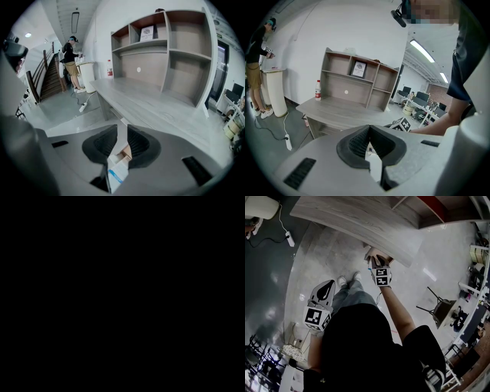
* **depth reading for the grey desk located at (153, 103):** 24.8 cm
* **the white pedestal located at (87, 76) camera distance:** 120.7 cm
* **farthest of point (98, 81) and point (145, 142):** point (98, 81)
